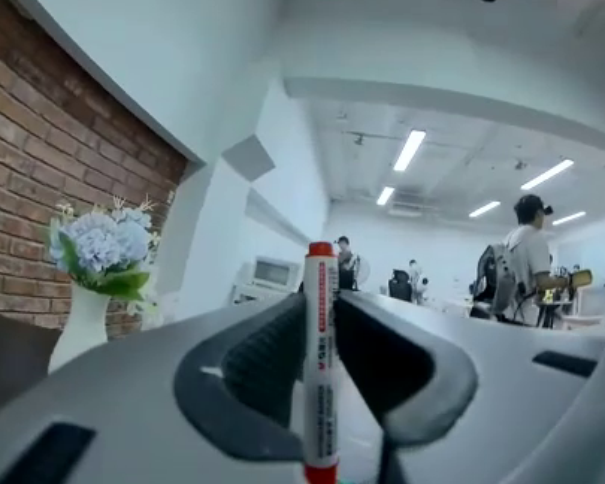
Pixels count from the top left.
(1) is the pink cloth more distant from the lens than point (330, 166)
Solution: no pink cloth in this image
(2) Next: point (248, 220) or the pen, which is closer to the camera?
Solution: the pen
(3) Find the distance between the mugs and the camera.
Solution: not in view
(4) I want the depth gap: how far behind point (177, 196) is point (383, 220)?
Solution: 4.37 meters
